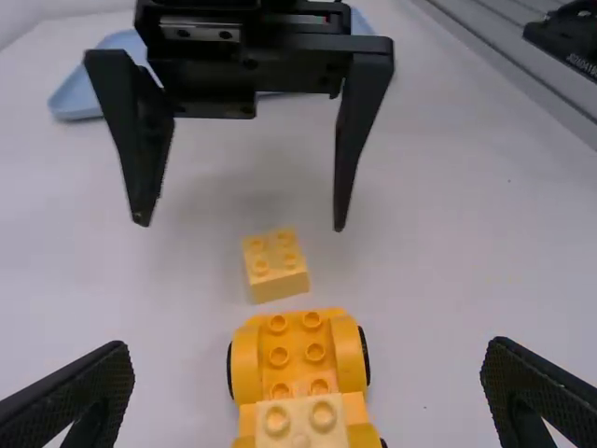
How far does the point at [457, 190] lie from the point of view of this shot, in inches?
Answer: That's 10.5 in.
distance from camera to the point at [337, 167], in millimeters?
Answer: 175 mm or so.
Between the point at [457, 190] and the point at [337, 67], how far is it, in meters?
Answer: Roughly 0.143 m.
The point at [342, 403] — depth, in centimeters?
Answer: That's 13.1 cm.
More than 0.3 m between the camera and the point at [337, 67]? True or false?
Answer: False
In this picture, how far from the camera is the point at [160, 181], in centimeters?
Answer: It's about 19.4 cm away.
